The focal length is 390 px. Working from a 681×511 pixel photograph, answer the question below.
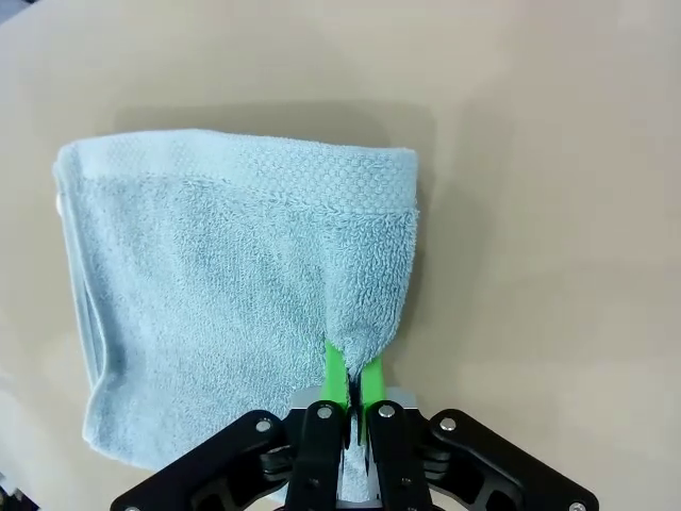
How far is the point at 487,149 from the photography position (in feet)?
0.436

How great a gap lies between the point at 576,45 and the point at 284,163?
12.3cm

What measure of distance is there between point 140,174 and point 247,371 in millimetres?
95

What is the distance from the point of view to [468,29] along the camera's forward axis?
12.3 cm

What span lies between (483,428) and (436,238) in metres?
0.076

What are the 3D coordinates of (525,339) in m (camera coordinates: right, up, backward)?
(0.076, -0.031, -0.146)

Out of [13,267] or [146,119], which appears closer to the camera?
[146,119]

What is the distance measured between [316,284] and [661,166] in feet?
0.493

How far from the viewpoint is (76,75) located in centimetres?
16.7

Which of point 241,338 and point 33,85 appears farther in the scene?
point 33,85

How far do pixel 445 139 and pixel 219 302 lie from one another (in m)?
0.110

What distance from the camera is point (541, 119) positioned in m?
0.125

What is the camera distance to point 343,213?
125 mm

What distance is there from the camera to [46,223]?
19.6cm

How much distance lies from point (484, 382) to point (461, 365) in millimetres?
14

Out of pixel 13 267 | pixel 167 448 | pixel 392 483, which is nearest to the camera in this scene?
pixel 392 483

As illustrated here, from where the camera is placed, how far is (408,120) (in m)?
0.137

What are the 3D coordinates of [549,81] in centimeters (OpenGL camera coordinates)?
(7.9, 7.0, -12.0)

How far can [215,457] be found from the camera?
0.087 m

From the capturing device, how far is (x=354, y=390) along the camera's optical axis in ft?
0.429

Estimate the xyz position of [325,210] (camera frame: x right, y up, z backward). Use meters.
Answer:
(-0.006, 0.018, -0.126)

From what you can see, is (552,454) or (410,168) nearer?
(410,168)

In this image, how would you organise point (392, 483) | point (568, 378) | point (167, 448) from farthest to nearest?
point (167, 448), point (568, 378), point (392, 483)
